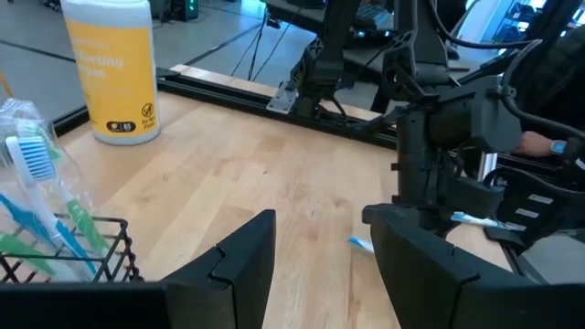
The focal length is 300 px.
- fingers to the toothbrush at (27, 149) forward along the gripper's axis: 2.3 in.
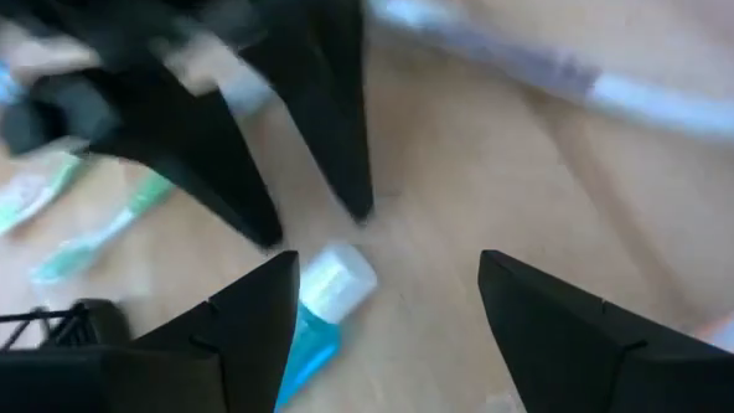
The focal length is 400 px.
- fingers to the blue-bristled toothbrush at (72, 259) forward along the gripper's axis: 4.2 in.
